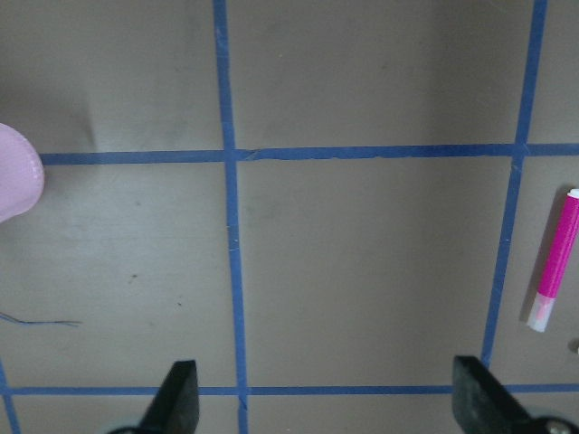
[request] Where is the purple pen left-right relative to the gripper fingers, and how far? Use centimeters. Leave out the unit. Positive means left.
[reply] -22
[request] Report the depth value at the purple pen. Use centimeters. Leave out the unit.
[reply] 37
